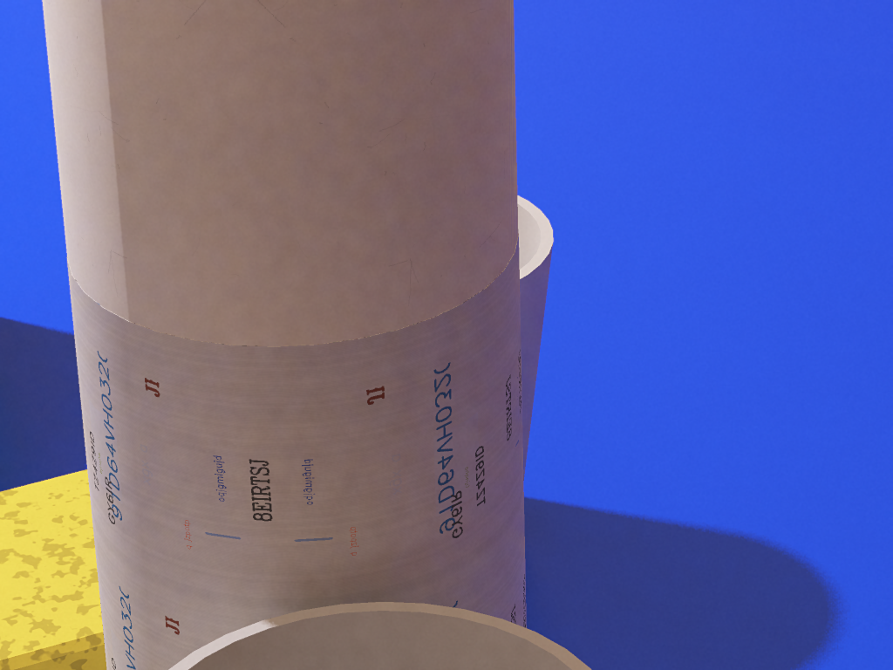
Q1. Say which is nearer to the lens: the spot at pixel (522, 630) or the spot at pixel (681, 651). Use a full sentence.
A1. In the depth comparison of the spot at pixel (522, 630) and the spot at pixel (681, 651), the closer one is the spot at pixel (522, 630).

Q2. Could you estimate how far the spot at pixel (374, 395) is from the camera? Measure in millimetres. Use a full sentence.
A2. In camera coordinates, the spot at pixel (374, 395) has a depth of 591 mm.

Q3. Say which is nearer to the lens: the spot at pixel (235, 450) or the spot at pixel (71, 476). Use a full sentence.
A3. In the comparison between the spot at pixel (235, 450) and the spot at pixel (71, 476), the closer to the camera is the spot at pixel (235, 450).

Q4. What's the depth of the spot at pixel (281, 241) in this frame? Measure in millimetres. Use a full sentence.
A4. Seen from the camera, the spot at pixel (281, 241) lies at a depth of 572 mm.

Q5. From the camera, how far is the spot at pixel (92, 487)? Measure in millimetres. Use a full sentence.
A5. The range from the camera to the spot at pixel (92, 487) is 632 mm.

